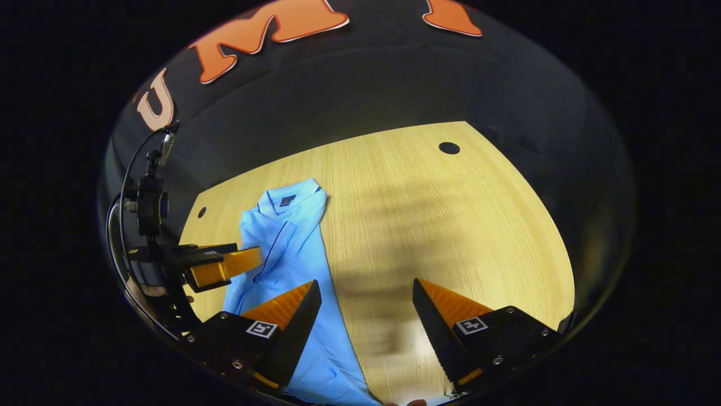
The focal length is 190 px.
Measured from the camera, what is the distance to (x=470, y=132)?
41.5 cm

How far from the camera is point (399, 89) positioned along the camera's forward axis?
346mm

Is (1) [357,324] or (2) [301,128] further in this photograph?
(2) [301,128]

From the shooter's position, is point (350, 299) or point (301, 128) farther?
point (301, 128)

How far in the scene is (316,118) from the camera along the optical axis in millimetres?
409

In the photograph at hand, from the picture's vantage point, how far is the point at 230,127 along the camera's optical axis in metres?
0.352

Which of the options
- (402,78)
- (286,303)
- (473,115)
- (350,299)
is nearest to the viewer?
(286,303)

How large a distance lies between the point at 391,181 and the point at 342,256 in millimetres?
192

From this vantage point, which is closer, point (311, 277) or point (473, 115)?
point (311, 277)

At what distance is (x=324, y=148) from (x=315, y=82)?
23.4 cm

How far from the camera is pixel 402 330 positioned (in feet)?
0.611

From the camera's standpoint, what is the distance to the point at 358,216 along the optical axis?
1.064 feet

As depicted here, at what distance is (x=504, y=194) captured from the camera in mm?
275

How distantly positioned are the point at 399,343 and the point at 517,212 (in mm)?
317

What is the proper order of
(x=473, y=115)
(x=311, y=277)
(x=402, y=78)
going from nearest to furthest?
(x=311, y=277), (x=402, y=78), (x=473, y=115)

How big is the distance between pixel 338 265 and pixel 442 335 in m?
0.222

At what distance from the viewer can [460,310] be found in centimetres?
8.3

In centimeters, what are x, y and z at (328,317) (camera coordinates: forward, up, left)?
(21.8, -18.2, 5.0)

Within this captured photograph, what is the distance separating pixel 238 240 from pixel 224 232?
86 millimetres

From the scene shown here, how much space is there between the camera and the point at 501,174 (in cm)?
30.5

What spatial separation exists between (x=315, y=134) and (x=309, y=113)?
0.282 feet

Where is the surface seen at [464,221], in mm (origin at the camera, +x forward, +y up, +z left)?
(267, -27, -171)

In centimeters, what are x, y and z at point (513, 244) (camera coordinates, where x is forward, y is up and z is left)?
(21.5, -6.9, -25.0)
